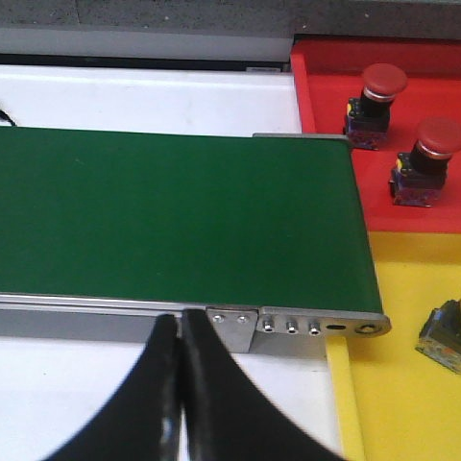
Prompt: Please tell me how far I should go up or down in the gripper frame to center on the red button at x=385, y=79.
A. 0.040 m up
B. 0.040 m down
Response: A

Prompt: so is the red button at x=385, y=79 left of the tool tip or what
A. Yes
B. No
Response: B

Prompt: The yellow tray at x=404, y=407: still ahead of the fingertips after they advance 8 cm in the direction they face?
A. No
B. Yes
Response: B

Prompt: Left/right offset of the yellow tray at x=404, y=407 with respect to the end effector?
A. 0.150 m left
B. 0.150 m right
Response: B

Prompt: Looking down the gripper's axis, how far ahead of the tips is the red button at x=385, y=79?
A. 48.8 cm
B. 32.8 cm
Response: B

